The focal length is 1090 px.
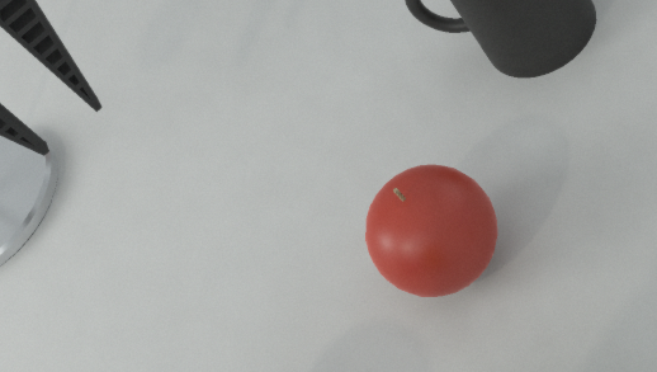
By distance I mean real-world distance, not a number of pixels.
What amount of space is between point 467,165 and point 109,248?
0.286 metres

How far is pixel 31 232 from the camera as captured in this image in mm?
860

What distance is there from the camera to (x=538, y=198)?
0.634 m

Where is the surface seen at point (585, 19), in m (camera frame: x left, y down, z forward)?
(-0.159, -0.103, 0.670)

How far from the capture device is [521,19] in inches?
25.34

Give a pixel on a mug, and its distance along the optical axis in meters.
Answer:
(520, 10), 0.638 meters

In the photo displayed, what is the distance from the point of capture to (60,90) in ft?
3.136

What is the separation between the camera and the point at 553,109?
664mm

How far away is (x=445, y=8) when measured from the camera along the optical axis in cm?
76.2

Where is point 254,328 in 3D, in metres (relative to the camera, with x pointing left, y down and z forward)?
(0.047, 0.090, 0.694)

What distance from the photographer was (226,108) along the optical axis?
827 millimetres

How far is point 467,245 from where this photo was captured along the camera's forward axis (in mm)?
585
